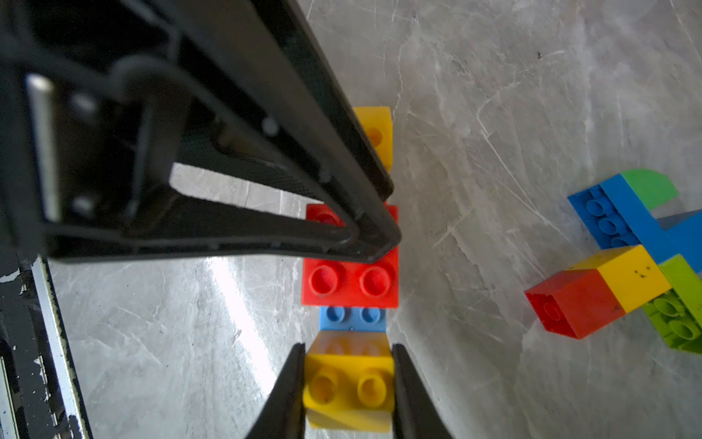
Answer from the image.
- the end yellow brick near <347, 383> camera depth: 3 inches.
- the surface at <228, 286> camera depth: 8 inches.
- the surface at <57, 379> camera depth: 8 inches.
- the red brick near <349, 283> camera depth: 3 inches.
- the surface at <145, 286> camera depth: 9 inches.
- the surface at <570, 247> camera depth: 8 inches.
